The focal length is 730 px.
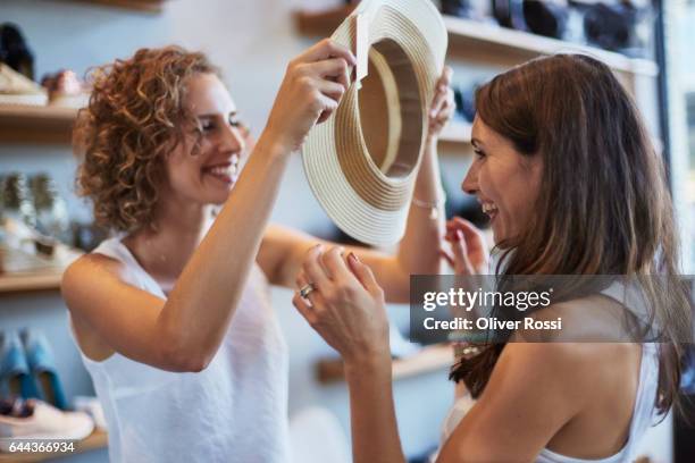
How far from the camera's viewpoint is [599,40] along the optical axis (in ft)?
9.67

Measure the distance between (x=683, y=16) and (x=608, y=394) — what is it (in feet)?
10.5

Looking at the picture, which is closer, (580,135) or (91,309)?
(580,135)

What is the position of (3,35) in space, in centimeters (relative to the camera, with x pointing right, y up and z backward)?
(-73, 41, -154)

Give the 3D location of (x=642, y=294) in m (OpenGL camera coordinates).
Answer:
(0.31, -0.07, -0.76)

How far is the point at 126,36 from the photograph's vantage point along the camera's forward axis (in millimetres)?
1792

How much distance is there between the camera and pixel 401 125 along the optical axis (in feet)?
3.34

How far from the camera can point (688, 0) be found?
11.0 feet

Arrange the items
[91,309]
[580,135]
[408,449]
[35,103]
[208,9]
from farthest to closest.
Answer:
[408,449]
[208,9]
[35,103]
[91,309]
[580,135]

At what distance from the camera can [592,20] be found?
292cm

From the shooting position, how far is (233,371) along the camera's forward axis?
1.05 m

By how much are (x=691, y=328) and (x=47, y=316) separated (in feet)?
4.47

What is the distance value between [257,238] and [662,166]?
47 centimetres

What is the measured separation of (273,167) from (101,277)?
1.01ft

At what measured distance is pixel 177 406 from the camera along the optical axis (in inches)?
39.2

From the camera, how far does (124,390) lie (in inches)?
39.6

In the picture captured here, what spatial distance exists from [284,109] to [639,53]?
9.15 ft

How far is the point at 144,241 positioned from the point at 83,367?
75cm

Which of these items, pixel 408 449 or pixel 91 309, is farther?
pixel 408 449

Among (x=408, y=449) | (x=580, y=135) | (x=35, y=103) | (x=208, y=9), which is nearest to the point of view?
(x=580, y=135)

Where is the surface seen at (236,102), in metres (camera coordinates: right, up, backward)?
(-0.31, 0.36, -2.01)

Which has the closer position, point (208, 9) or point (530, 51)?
point (208, 9)

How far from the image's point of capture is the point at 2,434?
4.54 feet
